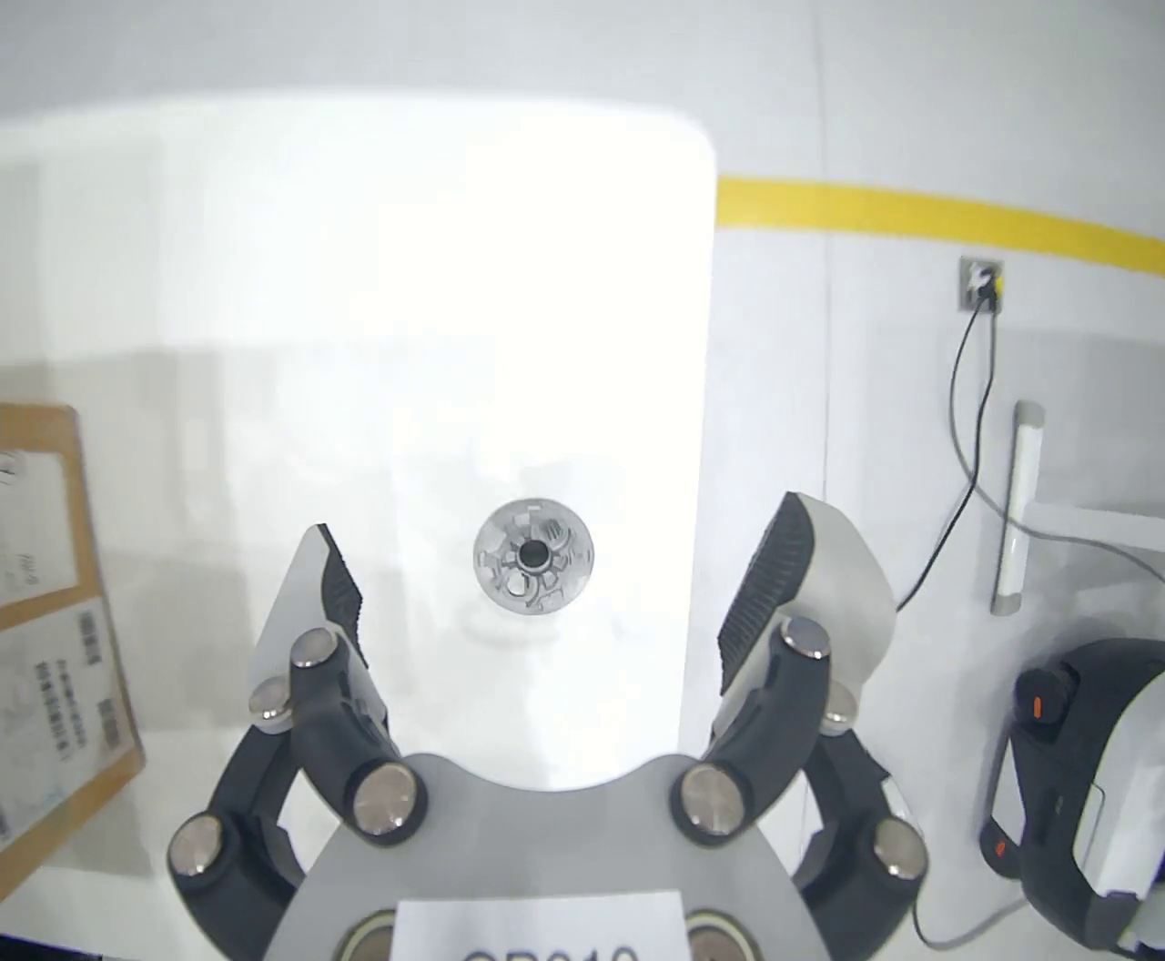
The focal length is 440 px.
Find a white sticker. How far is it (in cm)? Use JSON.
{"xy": [541, 929], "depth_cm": 4.5}
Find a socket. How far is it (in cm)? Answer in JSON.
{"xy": [974, 280], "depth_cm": 85.3}
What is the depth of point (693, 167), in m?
0.250
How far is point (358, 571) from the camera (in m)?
0.257
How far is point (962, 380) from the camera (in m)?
0.860
